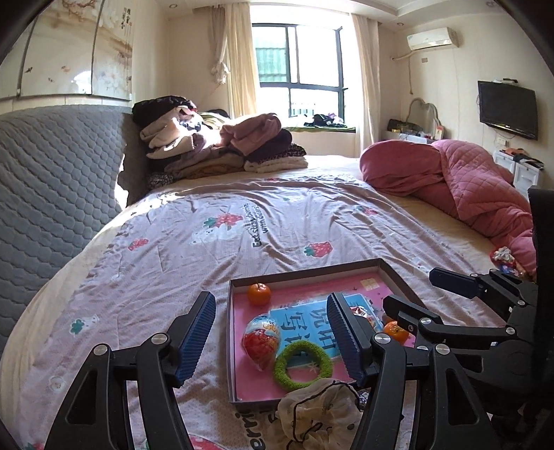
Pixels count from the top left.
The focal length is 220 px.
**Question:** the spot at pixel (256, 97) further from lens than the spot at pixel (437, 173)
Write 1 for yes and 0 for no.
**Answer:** 1

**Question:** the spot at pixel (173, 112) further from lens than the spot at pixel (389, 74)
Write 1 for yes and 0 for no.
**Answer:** 0

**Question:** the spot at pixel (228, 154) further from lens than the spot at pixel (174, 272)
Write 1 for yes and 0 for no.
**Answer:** 1

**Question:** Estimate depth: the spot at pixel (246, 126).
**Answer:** About 45 in

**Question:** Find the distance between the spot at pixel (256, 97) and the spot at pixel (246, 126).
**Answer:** About 58 in

